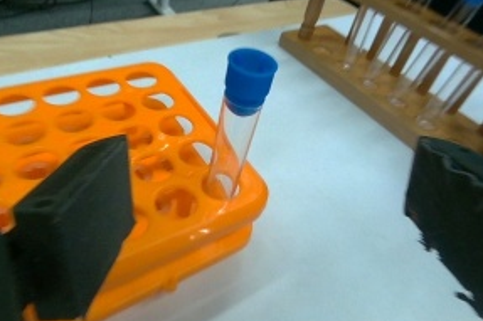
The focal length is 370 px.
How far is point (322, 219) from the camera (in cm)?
22.4
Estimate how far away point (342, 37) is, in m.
0.385
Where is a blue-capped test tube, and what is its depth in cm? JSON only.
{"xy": [251, 69], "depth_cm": 12.1}
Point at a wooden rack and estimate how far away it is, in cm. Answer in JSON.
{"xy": [313, 42], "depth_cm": 36.5}
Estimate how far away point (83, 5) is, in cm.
168.7
